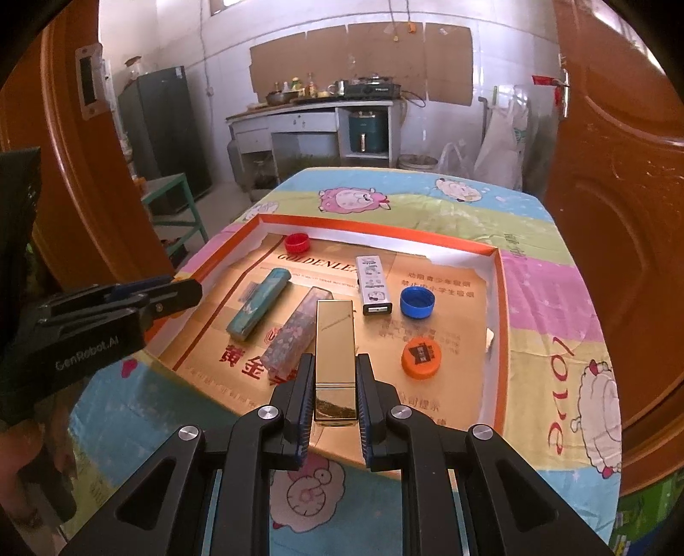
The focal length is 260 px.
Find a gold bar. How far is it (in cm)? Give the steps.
Pixel: (336, 362)
Edges: (315, 362), (355, 362)
Size in pixels = 355 - 315 = 40 px
Real size ≈ 1.7 cm
Depth = focal length * real size / size in pixels = 260 * 1.7 / 40 = 11.1 cm
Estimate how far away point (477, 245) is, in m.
0.246
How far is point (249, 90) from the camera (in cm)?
177.7
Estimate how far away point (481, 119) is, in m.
1.377
